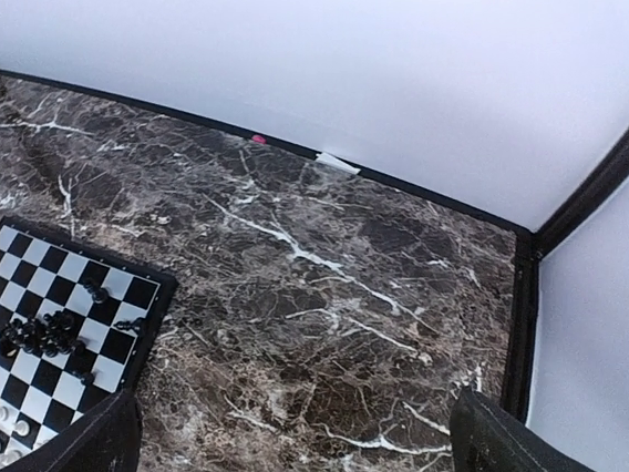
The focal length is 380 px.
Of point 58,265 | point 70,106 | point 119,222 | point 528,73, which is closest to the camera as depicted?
point 528,73

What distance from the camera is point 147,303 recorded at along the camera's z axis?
36.9 cm

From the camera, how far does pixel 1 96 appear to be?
54.3 centimetres

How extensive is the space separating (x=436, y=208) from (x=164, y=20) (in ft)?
1.498

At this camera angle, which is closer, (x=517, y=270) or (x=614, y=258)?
(x=614, y=258)

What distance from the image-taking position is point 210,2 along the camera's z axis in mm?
398

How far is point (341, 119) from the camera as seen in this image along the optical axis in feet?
1.615

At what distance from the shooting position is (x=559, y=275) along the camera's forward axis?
46.2cm

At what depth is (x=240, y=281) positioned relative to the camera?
1.359 feet

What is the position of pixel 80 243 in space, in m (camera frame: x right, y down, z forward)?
(-0.290, 0.010, 0.411)

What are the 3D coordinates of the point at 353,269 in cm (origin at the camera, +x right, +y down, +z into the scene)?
(4.6, 3.9, 44.0)

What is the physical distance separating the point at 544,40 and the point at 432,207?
0.868ft

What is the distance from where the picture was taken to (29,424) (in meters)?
0.276

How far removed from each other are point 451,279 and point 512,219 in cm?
17.4

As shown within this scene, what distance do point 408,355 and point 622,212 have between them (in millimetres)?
325

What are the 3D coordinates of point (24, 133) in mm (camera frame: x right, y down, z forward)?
(-490, -172, 497)

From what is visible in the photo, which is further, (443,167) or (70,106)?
(70,106)

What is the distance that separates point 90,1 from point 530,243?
764 mm

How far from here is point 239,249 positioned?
43.5 cm

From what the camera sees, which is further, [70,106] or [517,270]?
[70,106]

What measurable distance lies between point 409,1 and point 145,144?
40.2 cm

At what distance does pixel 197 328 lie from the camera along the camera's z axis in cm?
38.0

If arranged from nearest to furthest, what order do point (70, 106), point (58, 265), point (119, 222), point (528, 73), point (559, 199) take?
point (528, 73) < point (58, 265) < point (119, 222) < point (559, 199) < point (70, 106)
